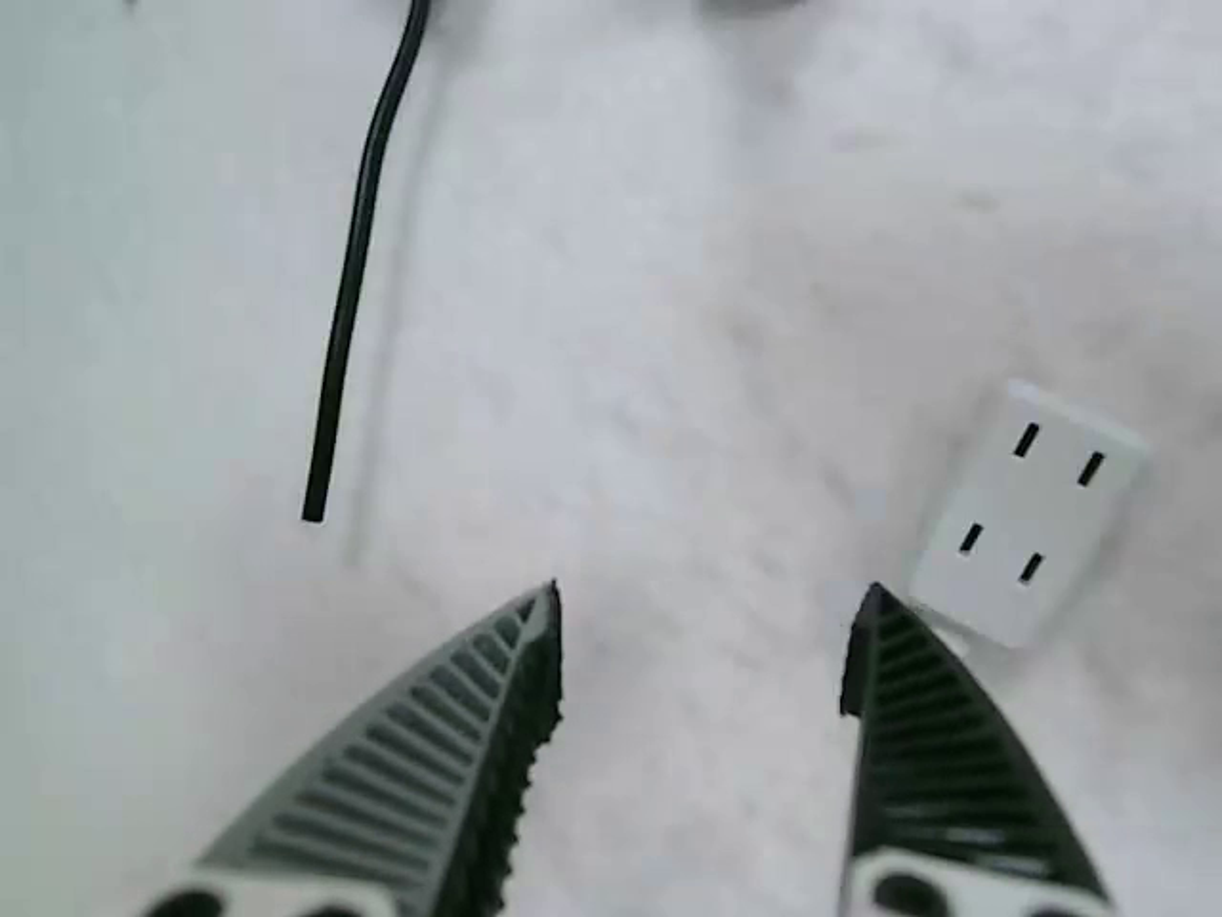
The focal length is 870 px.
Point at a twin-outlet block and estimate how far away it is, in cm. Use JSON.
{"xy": [1022, 518], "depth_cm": 17.2}
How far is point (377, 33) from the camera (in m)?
0.19
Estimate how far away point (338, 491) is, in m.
0.21
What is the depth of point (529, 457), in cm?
19.6
